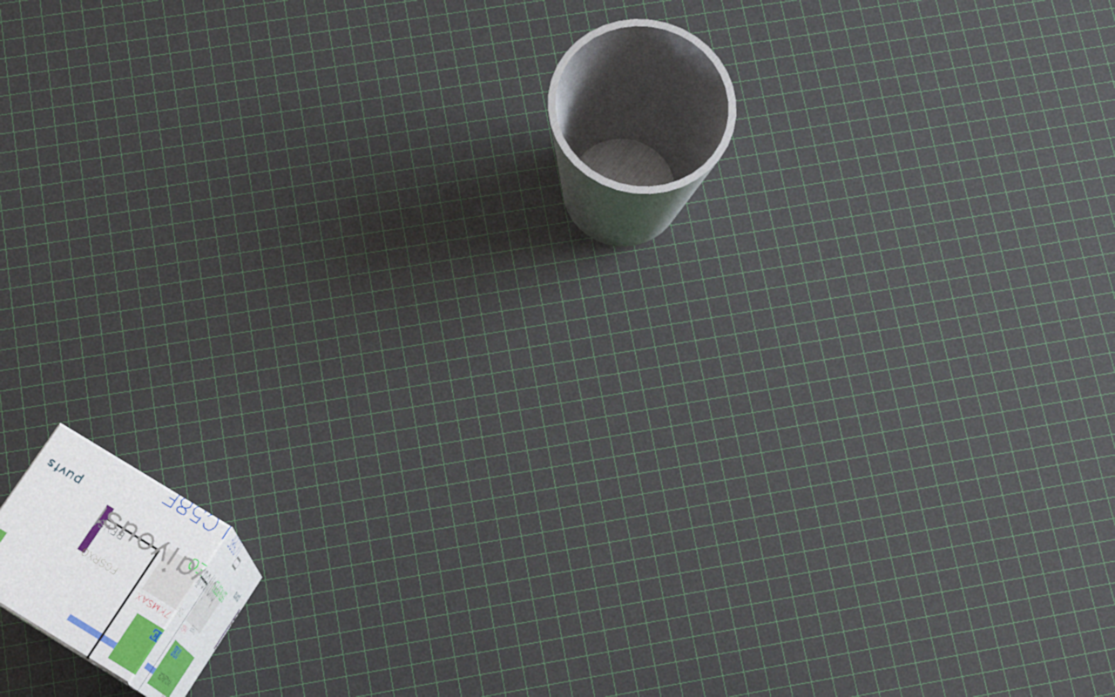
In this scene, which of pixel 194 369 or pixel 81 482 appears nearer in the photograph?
pixel 81 482

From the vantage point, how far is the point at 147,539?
69.0 cm

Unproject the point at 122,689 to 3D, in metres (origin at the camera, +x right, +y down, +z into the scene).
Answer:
(-0.182, 0.143, 0.786)

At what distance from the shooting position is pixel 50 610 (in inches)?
26.79

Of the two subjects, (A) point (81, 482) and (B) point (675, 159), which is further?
(B) point (675, 159)

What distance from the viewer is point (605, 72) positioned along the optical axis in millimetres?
806

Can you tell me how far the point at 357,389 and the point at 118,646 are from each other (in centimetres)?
18.8

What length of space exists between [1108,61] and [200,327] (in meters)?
0.44

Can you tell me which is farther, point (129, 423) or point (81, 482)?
point (129, 423)

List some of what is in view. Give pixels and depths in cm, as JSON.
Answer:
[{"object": "cup", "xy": [637, 126], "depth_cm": 85.2}]

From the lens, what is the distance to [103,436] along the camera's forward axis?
815 millimetres

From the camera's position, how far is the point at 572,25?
0.88 metres

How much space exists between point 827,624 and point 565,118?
24.5 cm

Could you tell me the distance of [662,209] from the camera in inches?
31.16

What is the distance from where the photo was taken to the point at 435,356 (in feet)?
2.73

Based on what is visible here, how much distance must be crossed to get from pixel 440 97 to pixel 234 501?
209 mm

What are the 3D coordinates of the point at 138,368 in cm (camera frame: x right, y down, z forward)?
(-18.4, 0.9, 82.5)

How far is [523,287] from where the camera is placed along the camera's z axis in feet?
2.77
